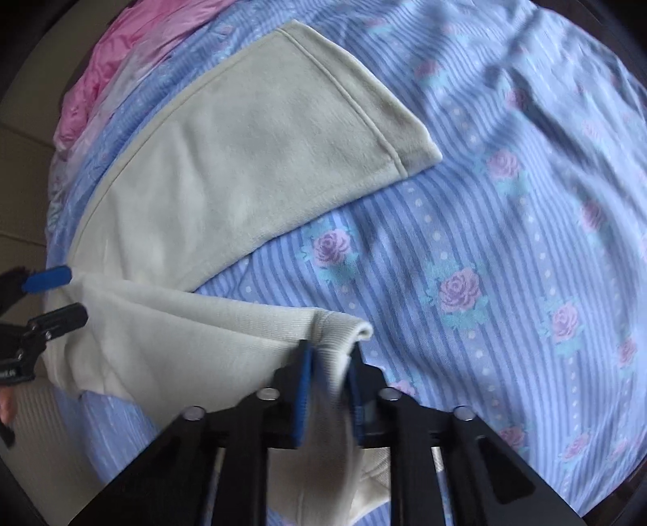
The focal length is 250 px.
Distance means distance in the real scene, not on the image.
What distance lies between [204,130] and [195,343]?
17.0 cm

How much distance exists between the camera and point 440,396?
0.318ft

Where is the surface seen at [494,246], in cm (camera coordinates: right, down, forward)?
(7.6, -1.4, 9.4)

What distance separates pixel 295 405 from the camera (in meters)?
0.073

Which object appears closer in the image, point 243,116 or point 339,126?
point 339,126

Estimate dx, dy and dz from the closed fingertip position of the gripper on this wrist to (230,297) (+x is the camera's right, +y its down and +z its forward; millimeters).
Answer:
(-57, -25, 7)

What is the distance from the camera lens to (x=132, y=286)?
0.514ft

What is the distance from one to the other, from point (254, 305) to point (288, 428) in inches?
2.79

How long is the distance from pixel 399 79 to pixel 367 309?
144 millimetres

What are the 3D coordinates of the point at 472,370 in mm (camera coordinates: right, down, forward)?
(66, 42, 93)

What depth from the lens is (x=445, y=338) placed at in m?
0.099

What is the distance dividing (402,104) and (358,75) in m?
0.043

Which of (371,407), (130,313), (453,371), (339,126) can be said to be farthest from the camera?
(130,313)

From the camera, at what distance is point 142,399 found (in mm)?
139

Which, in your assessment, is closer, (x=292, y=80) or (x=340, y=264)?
(x=340, y=264)

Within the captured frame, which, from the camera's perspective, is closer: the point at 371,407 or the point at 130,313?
the point at 371,407

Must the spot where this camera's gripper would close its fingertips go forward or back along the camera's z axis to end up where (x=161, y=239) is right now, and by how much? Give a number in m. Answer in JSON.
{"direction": "forward", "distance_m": 0.033}

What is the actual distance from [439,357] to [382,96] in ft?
0.482

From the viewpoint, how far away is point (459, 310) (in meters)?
0.098

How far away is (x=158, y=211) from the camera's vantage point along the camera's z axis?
0.168m

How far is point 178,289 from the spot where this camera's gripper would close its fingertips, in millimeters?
110

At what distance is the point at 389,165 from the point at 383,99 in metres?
0.049

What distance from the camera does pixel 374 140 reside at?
117 mm

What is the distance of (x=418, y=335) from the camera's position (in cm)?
10.3

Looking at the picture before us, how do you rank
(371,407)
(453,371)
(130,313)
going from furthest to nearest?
(130,313) > (453,371) > (371,407)

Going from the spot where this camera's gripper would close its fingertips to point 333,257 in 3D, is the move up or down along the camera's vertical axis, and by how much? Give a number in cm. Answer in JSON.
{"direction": "up", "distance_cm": 4.6}

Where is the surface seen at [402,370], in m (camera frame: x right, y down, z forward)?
(0.035, 0.042, 0.105)
